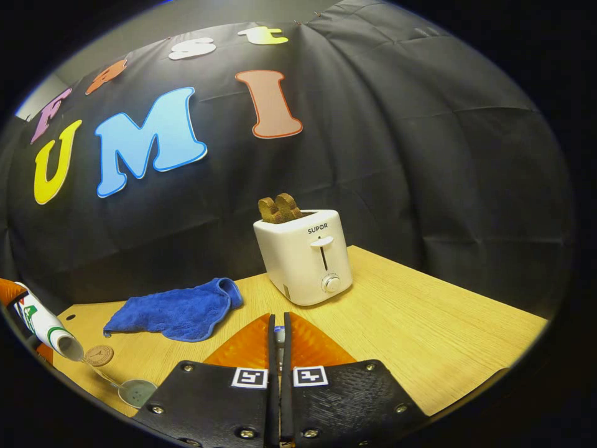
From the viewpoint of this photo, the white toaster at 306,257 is 11.6 in away.
